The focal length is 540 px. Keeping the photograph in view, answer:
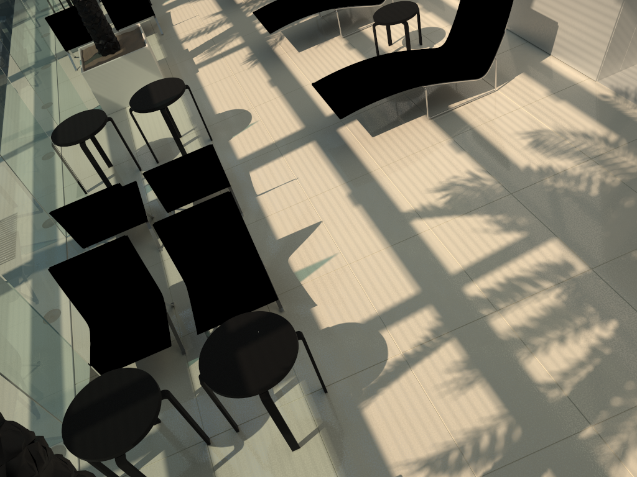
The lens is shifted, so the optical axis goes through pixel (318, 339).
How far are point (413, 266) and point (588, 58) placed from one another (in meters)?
3.23

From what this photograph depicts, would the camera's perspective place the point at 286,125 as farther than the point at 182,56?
No

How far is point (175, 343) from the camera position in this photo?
4845 millimetres

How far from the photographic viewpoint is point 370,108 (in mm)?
6429

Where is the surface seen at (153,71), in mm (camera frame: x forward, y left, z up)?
(7793, 2364, 3850)

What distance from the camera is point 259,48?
8.15m

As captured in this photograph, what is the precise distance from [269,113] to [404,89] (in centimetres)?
200

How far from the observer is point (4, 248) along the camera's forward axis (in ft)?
15.2

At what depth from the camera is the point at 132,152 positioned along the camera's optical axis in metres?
7.14

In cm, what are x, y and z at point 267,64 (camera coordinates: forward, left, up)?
(778, 74, 395)

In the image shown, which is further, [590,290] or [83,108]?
[83,108]

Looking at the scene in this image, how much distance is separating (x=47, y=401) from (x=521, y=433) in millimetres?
3426

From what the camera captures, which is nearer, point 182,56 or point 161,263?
point 161,263

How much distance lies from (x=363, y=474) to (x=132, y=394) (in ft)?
5.35

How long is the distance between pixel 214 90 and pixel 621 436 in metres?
6.83

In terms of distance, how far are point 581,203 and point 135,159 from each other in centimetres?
508

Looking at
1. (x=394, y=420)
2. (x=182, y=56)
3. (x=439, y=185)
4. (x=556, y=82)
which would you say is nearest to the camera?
(x=394, y=420)

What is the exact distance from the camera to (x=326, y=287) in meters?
4.82

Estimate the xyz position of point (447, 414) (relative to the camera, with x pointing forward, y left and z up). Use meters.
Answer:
(3.80, -0.90, -0.53)

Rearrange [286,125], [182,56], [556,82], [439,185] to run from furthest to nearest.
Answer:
[182,56] → [286,125] → [556,82] → [439,185]

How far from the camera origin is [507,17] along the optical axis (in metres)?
5.46

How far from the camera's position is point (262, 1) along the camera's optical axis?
9.27 meters

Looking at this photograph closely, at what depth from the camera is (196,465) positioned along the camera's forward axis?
4.02 m
